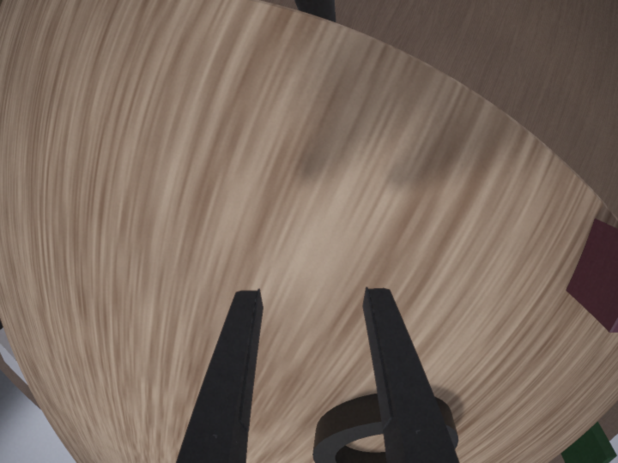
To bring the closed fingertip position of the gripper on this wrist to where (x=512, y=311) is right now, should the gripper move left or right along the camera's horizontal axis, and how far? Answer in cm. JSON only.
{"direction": "right", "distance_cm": 12.0}

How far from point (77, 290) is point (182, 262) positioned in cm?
11.7

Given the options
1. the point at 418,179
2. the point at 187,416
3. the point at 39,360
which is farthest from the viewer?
the point at 39,360

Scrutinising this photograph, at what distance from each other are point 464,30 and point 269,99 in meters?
0.964

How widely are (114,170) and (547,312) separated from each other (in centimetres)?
27.7

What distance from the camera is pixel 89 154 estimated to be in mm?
135

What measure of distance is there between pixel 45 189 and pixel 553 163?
318 mm

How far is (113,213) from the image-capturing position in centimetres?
14.5

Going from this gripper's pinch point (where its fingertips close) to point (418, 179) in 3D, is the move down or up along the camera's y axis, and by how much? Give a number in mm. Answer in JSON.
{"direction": "up", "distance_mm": 43}

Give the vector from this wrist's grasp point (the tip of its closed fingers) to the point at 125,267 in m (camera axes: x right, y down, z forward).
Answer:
(-0.117, 0.003, 0.073)

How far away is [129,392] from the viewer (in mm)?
211

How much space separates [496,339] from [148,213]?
8.66 inches

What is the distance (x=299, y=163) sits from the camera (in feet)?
0.412

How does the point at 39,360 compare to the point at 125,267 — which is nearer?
the point at 125,267

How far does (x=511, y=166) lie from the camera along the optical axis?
4.46 inches

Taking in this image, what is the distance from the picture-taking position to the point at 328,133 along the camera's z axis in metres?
0.120

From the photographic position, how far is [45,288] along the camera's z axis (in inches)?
7.16

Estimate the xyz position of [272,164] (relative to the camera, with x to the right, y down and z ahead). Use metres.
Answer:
(-0.016, -0.030, 0.127)

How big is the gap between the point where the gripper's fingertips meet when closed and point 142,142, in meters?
0.119

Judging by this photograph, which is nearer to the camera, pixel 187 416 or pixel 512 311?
pixel 512 311

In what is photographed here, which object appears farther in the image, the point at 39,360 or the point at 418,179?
the point at 39,360

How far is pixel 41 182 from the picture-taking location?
0.478 feet

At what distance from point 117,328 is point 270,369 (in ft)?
0.405

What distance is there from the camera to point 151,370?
7.50 inches

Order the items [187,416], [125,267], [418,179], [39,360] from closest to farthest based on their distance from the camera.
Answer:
[418,179] → [125,267] → [187,416] → [39,360]

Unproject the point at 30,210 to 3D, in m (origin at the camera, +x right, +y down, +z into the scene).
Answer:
(-0.224, -0.017, 0.156)

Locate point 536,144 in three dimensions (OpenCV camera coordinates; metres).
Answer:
(0.112, -0.043, 0.107)
